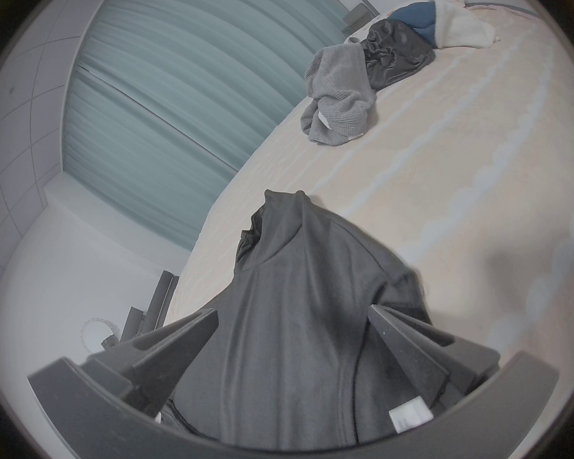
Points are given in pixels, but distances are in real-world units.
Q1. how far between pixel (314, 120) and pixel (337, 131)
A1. 8.0 cm

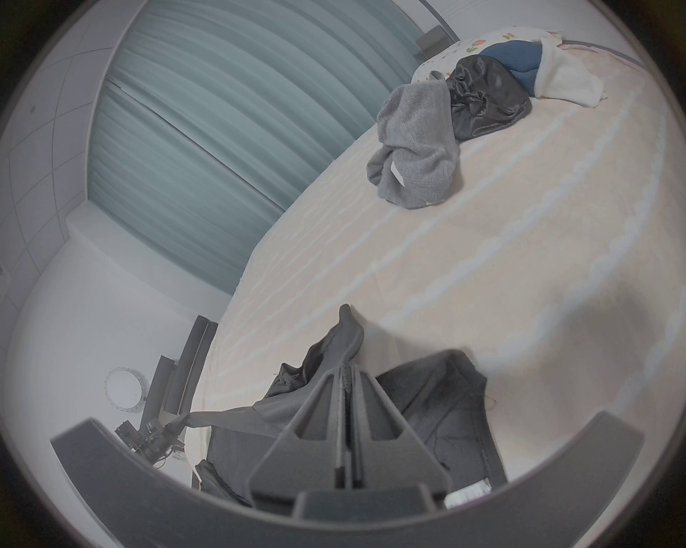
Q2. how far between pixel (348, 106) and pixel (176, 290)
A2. 261.1 cm

